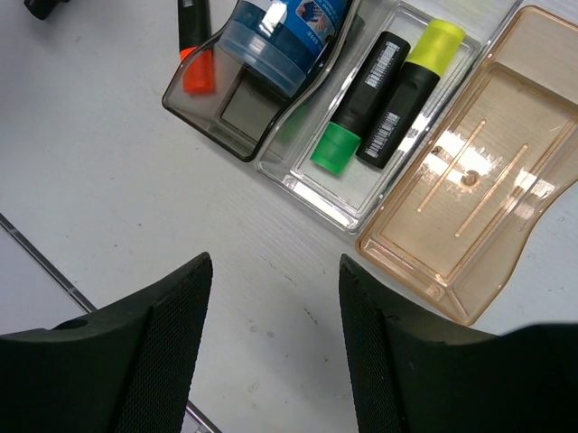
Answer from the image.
- Looking at this photo, what's the depth of the spot at (152, 41)? (in centimeters)
= 31.3
- Looking at this photo, what's the depth of the spot at (144, 248)? (in centimeters)
= 33.2
- Looking at this photo, what's the depth of the spot at (134, 373)? (in centimeters)
= 7.5
- Looking at this photo, what's the depth of the spot at (146, 182)? (in centimeters)
= 32.6
- Looking at this photo, what's the depth of the spot at (459, 62)? (in centimeters)
= 24.7
